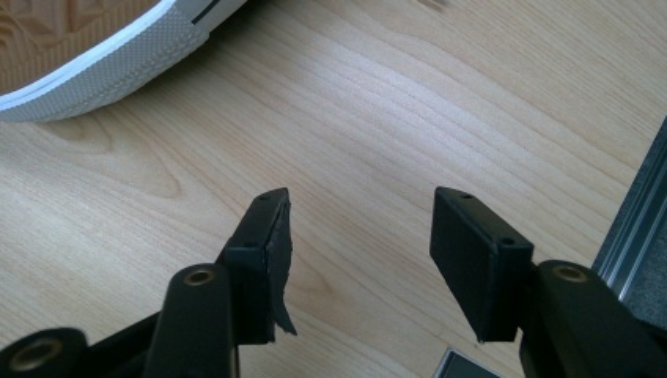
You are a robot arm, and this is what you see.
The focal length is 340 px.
What's the depth of the point at (x=530, y=57) in this frame, in cm? No need to be exact. Format: JSON Answer: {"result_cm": 18}
Which is more close to camera, the point at (x=27, y=70) or the point at (x=230, y=169)? Format: JSON Answer: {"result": "point at (x=27, y=70)"}
What's farther from the viewpoint: the point at (x=614, y=68) or the point at (x=62, y=208)? Format: JSON Answer: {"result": "point at (x=614, y=68)"}
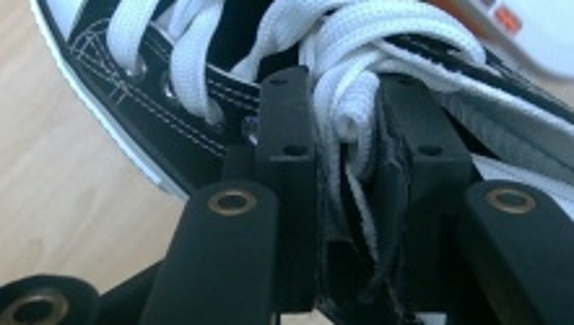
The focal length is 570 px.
What's the depth of the point at (x=341, y=14) in this frame, in cm? No need to be exact. Format: JSON Answer: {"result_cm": 12}
Which is more close to camera, the point at (x=253, y=198) or the point at (x=385, y=110)? Format: JSON Answer: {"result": "point at (x=253, y=198)"}
What's farther from the viewpoint: the point at (x=84, y=201) or the point at (x=476, y=110)? Format: JSON Answer: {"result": "point at (x=84, y=201)"}
